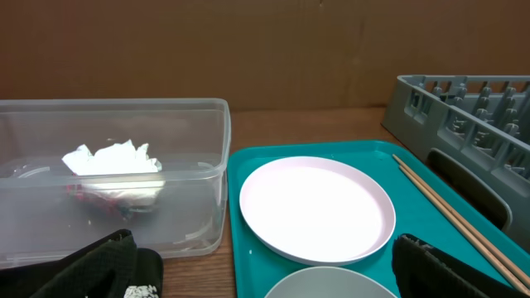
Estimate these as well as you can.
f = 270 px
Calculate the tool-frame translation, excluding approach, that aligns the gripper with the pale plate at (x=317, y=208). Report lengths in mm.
65 to the right / 145 down
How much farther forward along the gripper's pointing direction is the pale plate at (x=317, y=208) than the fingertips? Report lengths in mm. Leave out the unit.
203
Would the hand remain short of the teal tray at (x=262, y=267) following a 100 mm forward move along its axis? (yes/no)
Yes
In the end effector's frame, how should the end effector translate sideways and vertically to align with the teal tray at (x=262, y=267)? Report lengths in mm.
4 to the left / 154 down
